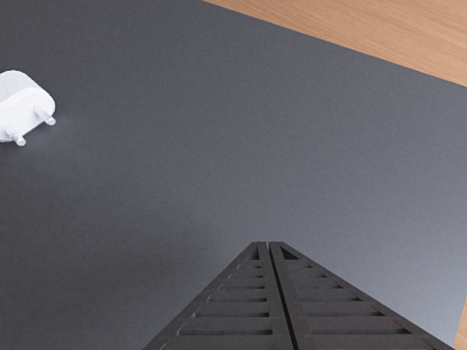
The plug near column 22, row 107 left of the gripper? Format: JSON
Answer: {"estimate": true}
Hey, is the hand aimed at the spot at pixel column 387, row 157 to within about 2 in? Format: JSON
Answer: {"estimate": false}
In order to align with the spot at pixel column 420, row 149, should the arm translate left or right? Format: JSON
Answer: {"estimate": "right"}
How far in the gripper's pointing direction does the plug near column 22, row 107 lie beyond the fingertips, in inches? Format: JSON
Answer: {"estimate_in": 3.0}
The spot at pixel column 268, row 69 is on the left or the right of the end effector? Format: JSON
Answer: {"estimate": "right"}
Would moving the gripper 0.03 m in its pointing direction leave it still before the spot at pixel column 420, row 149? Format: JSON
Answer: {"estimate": true}
